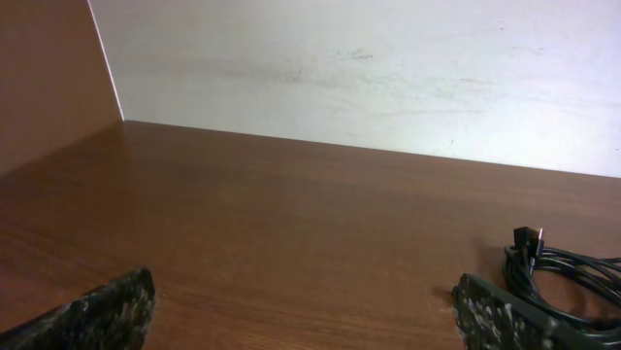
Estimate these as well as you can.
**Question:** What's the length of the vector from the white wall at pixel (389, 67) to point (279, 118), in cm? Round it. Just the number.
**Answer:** 23

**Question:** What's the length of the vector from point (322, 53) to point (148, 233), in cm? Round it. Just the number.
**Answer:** 40

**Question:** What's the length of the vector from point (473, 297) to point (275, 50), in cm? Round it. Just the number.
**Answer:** 56

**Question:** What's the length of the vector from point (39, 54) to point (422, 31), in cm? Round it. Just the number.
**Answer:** 65

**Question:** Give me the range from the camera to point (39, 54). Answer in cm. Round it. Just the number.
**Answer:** 53

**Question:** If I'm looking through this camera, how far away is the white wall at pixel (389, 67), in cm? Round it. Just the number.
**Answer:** 55

